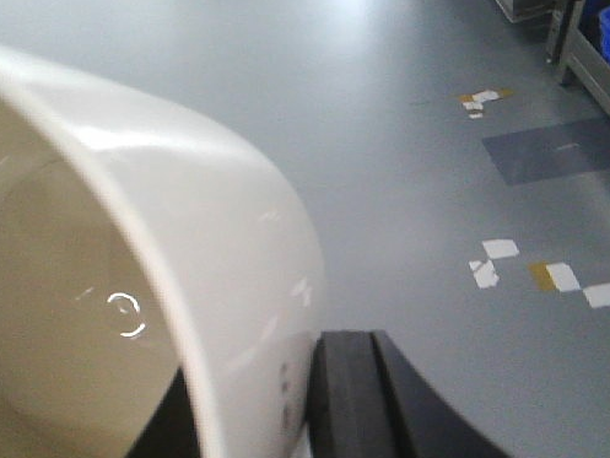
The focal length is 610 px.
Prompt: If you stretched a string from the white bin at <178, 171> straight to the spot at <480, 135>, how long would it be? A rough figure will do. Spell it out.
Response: Five feet

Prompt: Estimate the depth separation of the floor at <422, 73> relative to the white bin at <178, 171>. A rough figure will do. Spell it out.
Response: Five feet

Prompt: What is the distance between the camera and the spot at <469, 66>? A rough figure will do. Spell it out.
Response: Six feet

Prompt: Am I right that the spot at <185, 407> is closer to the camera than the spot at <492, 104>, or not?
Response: Yes

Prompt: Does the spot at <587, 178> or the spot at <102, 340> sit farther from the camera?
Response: The spot at <587, 178>

